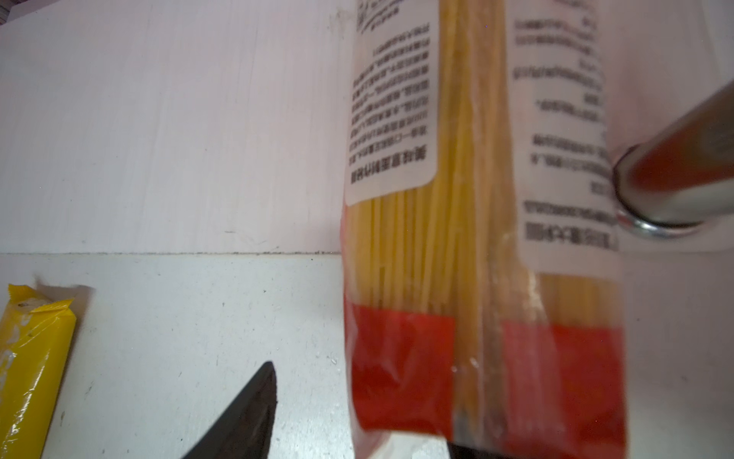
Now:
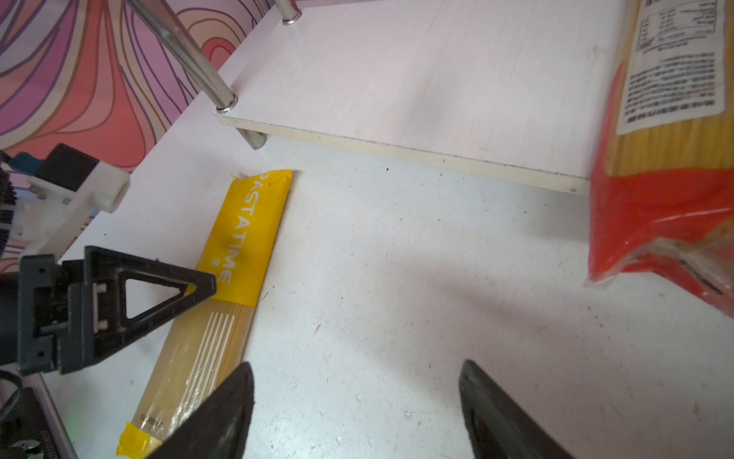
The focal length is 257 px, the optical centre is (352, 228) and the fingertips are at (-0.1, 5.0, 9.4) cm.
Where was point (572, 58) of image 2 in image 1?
[315, 39]
